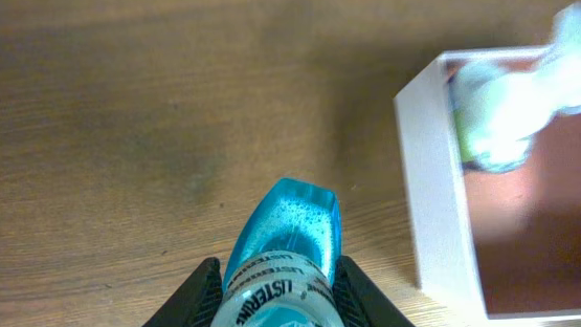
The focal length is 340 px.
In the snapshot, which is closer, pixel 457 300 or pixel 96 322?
pixel 457 300

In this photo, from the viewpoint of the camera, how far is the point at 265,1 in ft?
1.170

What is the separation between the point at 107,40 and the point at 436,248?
0.373 metres

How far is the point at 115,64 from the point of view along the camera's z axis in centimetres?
33.8

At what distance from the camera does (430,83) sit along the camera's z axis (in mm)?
270

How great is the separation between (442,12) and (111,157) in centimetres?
37.5

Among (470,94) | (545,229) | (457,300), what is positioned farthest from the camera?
(545,229)

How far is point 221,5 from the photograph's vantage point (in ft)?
1.160

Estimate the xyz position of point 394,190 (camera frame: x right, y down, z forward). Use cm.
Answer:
(10.0, 2.6, 33.2)

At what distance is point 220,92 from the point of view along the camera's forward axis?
1.110ft

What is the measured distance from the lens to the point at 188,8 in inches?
13.83

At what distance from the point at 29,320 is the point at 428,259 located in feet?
1.176

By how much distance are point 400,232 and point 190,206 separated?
0.658ft

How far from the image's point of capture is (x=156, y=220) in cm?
31.6

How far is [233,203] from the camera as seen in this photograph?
322mm

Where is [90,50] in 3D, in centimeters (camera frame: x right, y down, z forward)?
(-20.6, -11.6, 33.9)

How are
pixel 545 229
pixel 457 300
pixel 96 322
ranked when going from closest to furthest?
pixel 457 300 < pixel 96 322 < pixel 545 229

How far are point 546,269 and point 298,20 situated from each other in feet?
1.131

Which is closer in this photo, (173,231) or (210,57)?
(173,231)

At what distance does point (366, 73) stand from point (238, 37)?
0.455 ft

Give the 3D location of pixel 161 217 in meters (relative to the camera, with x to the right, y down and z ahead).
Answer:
(-0.121, 0.051, 0.317)

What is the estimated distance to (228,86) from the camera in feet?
1.114

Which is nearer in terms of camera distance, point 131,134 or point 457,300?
point 457,300
